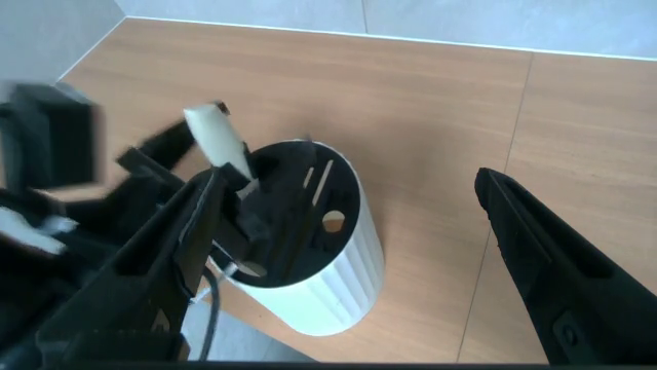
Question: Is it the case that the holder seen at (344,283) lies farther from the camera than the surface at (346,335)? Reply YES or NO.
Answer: NO

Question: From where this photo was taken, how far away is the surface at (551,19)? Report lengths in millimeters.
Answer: about 561 mm

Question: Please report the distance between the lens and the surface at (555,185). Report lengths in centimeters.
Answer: about 47.7 cm

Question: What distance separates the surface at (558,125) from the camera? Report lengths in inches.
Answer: about 20.7 in

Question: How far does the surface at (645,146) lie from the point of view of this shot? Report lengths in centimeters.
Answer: about 48.0 cm

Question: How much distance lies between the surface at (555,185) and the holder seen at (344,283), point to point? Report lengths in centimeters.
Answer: about 36.5 cm

